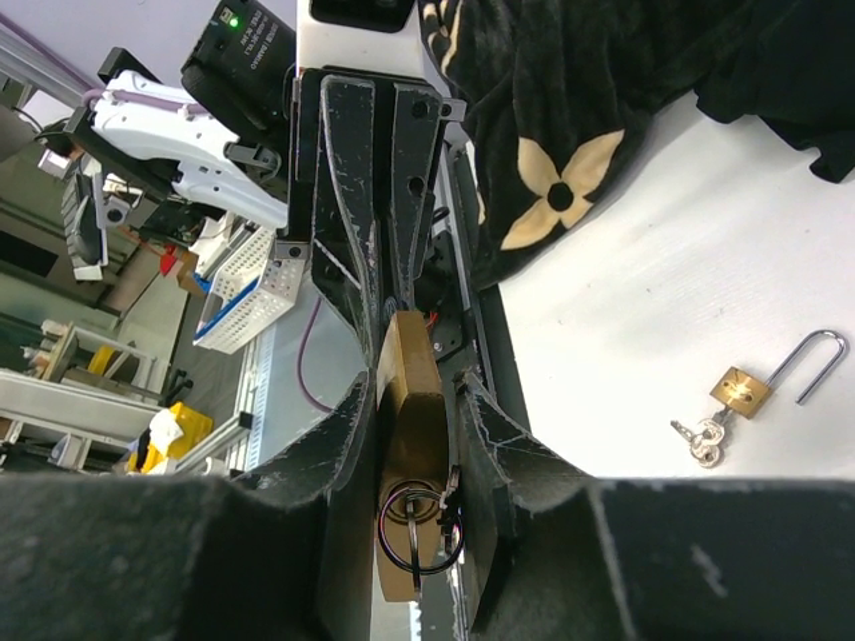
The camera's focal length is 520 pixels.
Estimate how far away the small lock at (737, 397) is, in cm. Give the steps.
Physical span ≈ 2.6 cm
Edges: (730, 408), (751, 377)
Span in pixels = sqrt((751 - 730)^2 + (408 - 377)^2) = 37 px
Distance from the camera = focal length * physical span / span in pixels = 520 * 2.6 / 37 = 36.5 cm
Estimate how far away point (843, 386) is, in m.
0.328
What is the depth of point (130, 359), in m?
4.408
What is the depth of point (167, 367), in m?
4.410
